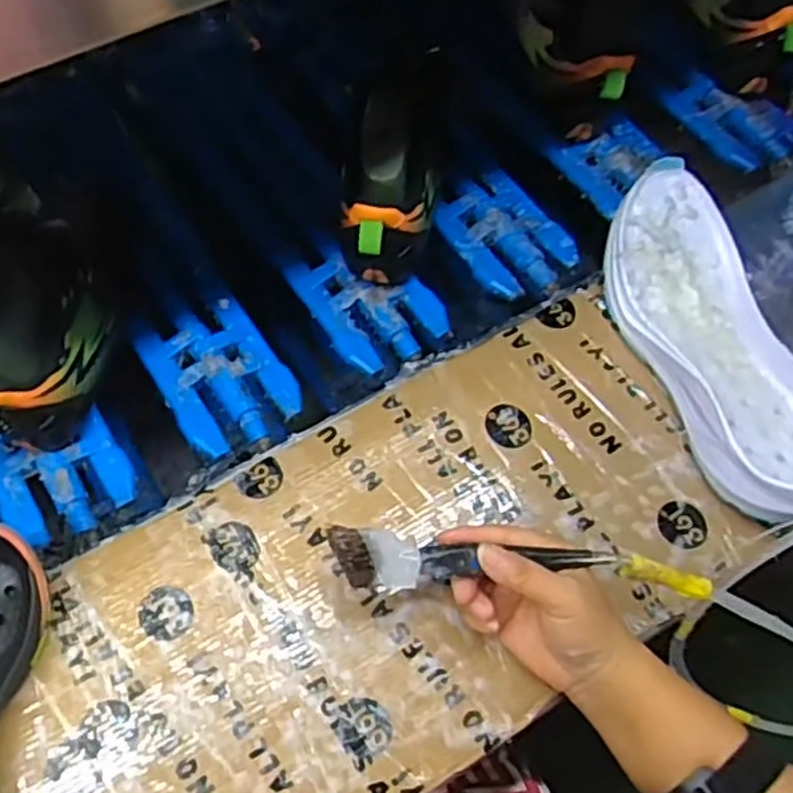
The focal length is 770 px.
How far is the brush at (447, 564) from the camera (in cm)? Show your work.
Opposite edges: (334, 559), (714, 588)
True size across the view: about 22.3 cm
Size in pixels = sqrt((714 - 334)^2 + (588 - 559)^2) = 381 px
Depth = focal length * true size / size in pixels = 770 * 22.3 / 381 = 45.1 cm
